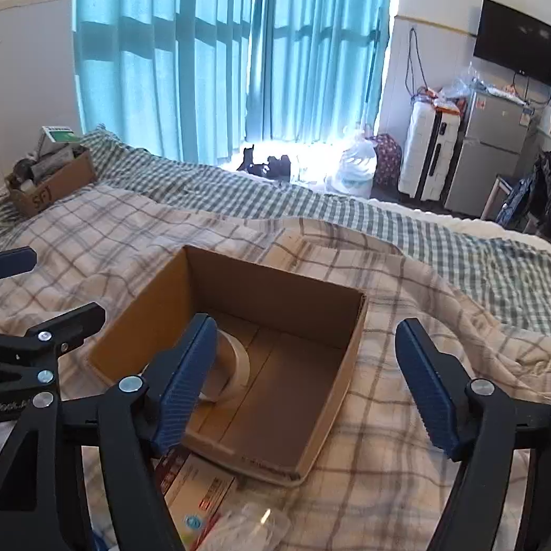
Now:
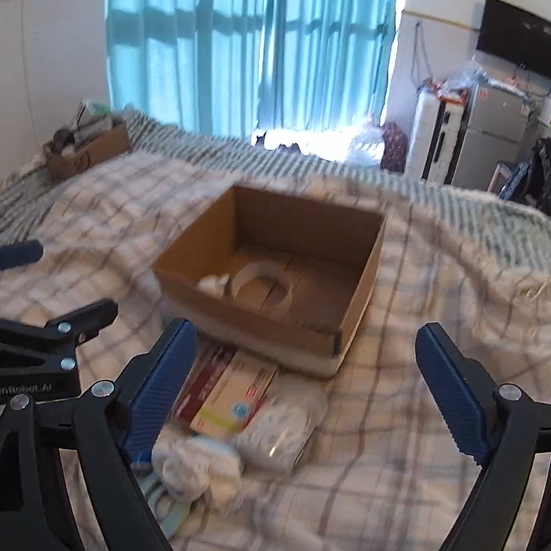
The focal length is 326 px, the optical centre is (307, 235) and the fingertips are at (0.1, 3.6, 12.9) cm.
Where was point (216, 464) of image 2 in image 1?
out of view
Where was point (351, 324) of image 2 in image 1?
[324, 429]
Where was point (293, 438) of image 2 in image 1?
out of view
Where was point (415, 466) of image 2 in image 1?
out of view
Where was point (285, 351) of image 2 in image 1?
[239, 470]
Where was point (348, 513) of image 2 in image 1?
out of view
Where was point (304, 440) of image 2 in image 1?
out of view
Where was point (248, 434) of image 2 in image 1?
out of view
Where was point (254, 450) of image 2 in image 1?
out of view
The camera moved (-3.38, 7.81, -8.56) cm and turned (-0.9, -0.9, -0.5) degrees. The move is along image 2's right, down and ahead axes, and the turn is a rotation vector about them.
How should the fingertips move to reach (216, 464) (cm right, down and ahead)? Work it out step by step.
Match in image 1: out of view, so can't triangulate
Depth ≈ 18.9 cm
Right of the camera ≈ -6.7 cm
Down from the camera ≈ 16.8 cm
Offset = (right, down, depth) − fingertips = (-6.7, 16.8, 18.9) − (0.1, 3.6, 12.9) = (-6.8, 13.2, 6.0) cm
Between the fingers? no
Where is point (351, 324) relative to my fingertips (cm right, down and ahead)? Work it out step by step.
Match in image 1: (324, 429)
Lens distortion: too large to triangulate
Depth ≈ 31.1 cm
Right of the camera ≈ 4.4 cm
Down from the camera ≈ 8.8 cm
Offset = (right, down, depth) − fingertips = (4.4, 8.8, 31.1) − (0.1, 3.6, 12.9) = (4.3, 5.2, 18.2) cm
Between the fingers? no
